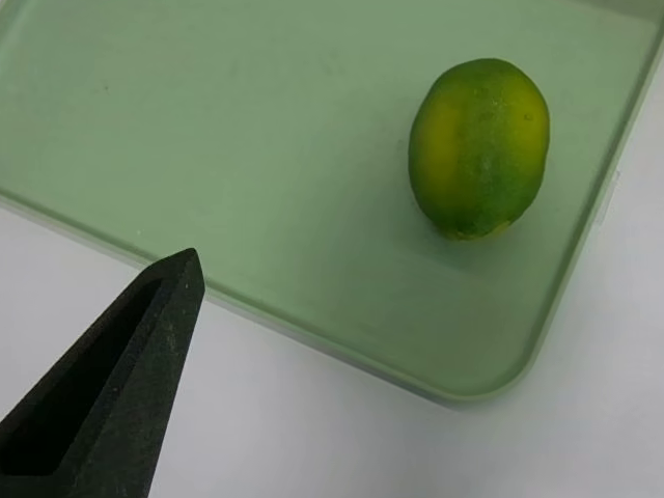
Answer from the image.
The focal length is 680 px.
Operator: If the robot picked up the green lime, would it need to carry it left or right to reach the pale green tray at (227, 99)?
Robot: left
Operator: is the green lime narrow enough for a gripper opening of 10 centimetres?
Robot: yes
